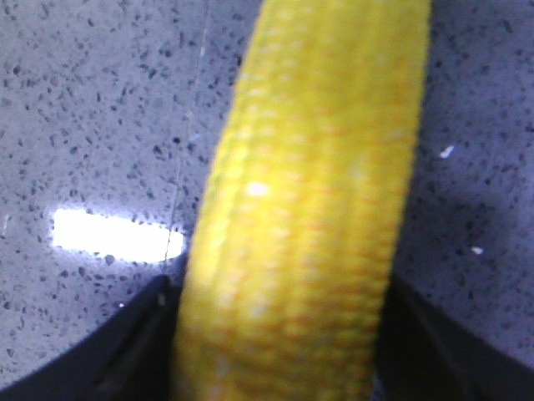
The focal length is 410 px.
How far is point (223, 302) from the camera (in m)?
0.089
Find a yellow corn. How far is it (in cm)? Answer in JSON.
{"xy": [295, 237], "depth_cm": 8.4}
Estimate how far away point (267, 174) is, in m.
0.087
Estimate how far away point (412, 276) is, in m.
0.129
